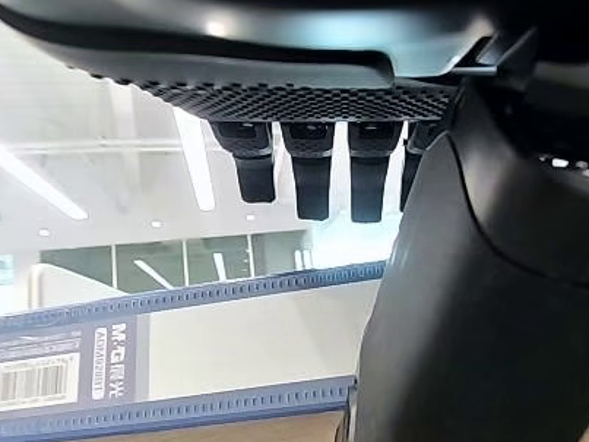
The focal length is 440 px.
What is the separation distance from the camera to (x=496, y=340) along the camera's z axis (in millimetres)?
54

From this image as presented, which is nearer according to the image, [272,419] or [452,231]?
[452,231]

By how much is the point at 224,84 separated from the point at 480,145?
3.9 centimetres

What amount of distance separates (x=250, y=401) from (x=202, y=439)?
0.093 ft

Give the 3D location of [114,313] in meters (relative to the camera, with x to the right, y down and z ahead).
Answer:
(-0.054, 0.028, 0.145)

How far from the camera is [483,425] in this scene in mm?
59

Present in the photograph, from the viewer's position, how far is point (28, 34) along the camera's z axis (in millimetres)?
59

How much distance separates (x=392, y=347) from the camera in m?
0.07

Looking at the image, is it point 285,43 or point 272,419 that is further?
point 272,419

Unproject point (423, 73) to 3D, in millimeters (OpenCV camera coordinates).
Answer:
(18, -21, 61)

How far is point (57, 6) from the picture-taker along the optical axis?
0.173 ft

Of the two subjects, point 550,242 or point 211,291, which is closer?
point 550,242

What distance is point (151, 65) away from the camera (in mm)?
62

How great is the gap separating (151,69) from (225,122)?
5.2 centimetres

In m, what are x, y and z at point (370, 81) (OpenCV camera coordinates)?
(0.011, -0.020, 0.062)

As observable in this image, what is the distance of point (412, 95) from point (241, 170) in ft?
0.26

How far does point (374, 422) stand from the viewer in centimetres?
7.2

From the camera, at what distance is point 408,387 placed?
0.207ft

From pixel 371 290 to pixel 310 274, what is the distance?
19 millimetres

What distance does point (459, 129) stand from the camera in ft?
0.19
